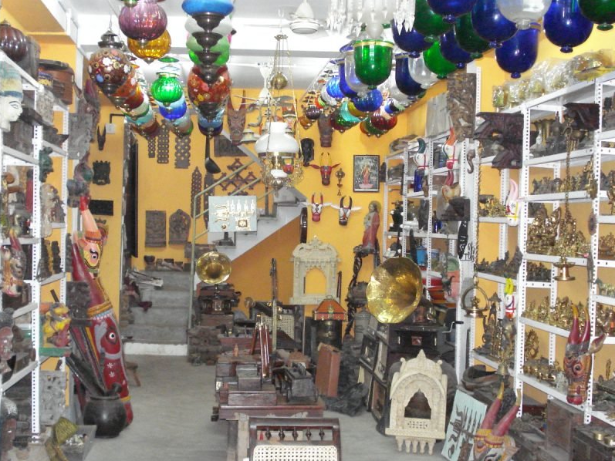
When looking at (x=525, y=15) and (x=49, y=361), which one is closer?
(x=525, y=15)

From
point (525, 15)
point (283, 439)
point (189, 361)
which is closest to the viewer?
point (525, 15)

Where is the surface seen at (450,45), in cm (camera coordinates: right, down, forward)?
(64, -83, 339)

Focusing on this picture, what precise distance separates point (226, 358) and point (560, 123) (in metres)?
3.04

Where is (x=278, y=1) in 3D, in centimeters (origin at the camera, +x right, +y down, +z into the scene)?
(-25, -191, 626)

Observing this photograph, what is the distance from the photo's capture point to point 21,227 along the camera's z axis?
4787mm

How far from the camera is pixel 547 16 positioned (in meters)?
3.01

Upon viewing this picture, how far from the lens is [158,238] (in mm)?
11900

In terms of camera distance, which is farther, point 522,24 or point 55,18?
point 55,18

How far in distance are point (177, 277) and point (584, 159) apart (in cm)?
746

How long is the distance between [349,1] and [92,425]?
16.1 ft

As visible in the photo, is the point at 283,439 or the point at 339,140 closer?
the point at 283,439

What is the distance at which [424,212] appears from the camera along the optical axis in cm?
812

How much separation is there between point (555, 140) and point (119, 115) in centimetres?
678

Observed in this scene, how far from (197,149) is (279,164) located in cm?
637

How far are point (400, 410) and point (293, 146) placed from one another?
2301 mm

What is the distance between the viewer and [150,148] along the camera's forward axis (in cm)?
1199

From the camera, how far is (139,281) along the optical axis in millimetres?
11015

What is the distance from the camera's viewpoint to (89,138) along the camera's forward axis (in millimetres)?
6564

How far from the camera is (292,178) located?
807 cm

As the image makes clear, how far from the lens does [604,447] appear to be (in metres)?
4.10

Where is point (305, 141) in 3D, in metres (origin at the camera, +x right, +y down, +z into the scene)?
(-0.02, -1.21, 10.17)

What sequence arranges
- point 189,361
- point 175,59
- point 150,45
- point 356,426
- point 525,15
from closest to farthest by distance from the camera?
point 525,15 → point 150,45 → point 175,59 → point 356,426 → point 189,361
